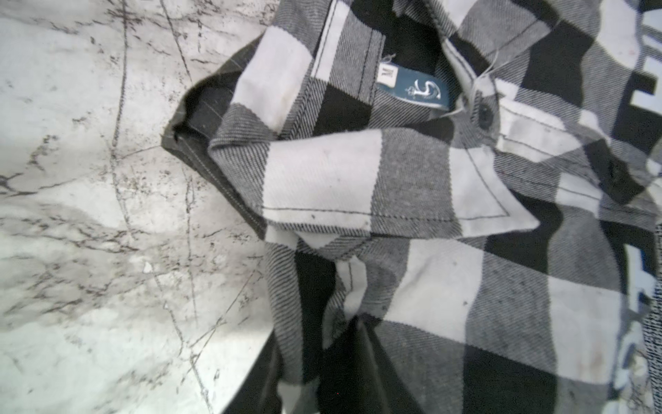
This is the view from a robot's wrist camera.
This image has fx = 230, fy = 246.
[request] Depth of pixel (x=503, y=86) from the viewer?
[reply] 11.6cm
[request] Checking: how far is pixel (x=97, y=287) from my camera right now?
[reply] 10.4cm
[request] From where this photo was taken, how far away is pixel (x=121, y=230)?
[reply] 10.9cm
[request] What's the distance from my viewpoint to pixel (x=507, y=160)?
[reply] 11.3cm
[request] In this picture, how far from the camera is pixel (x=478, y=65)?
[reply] 11.1cm
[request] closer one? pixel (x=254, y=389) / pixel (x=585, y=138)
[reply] Pixel (x=254, y=389)
